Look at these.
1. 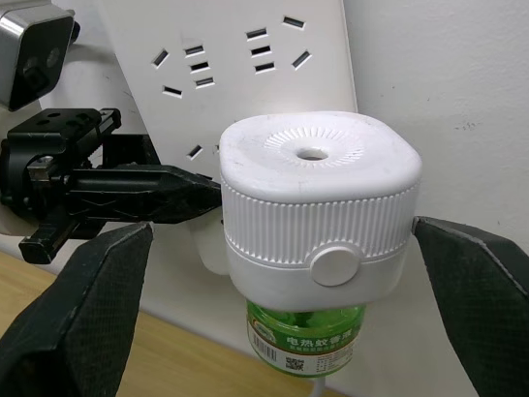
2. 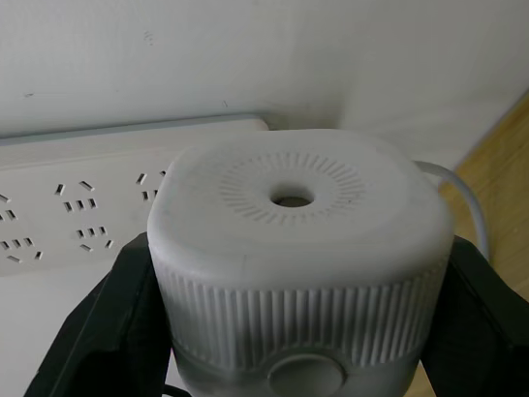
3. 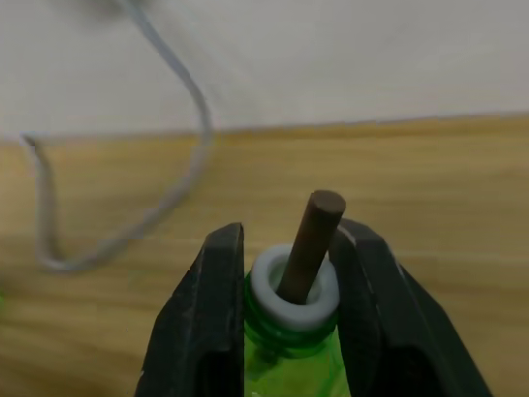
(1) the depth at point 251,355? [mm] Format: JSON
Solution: {"value_mm": 84}
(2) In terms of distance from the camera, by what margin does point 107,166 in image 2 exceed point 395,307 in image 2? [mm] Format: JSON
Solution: {"value_mm": 116}
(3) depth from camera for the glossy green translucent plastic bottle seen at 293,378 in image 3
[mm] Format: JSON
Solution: {"value_mm": 86}
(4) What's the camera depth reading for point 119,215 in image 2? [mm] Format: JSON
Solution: {"value_mm": 204}
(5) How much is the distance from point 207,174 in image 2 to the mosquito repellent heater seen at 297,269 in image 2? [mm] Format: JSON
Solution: {"value_mm": 34}
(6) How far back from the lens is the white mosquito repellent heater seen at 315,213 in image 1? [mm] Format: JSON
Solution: {"value_mm": 92}
